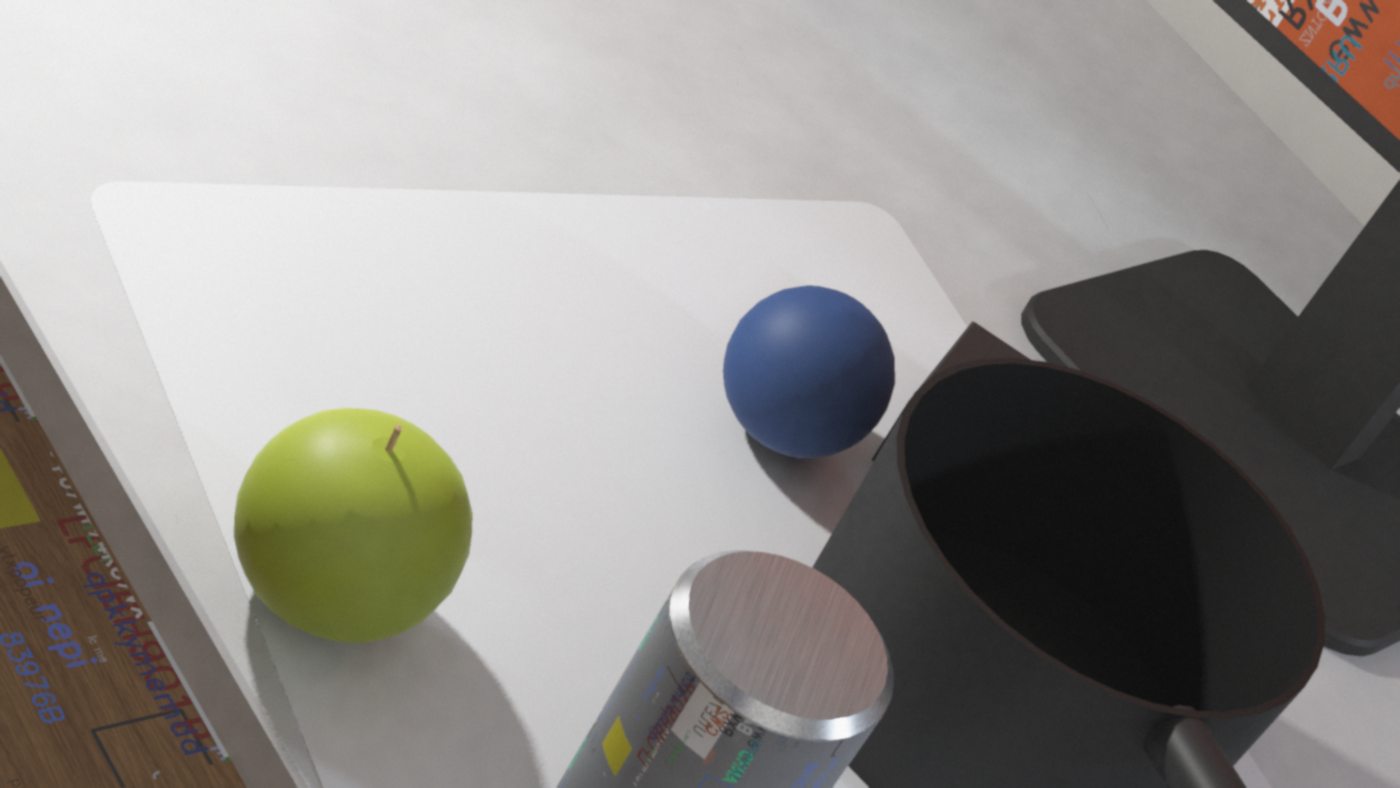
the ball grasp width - 7 cm
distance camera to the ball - 97 cm
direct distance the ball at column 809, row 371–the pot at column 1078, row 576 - 14 cm
